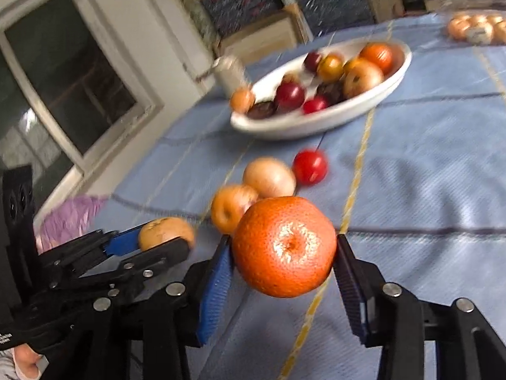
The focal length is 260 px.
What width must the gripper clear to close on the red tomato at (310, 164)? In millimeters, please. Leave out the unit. 30
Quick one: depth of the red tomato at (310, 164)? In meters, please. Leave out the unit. 0.208
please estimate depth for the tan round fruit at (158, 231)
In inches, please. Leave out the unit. 6.8
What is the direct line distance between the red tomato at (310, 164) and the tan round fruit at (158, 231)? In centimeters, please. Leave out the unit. 13.2
